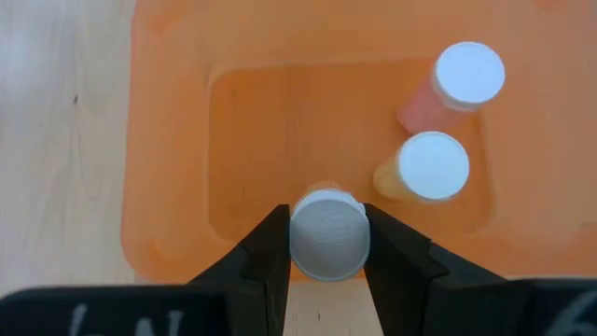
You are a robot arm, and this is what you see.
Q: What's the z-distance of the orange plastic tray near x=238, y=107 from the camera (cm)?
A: The orange plastic tray near x=238, y=107 is at a depth of 18.7 centimetres.
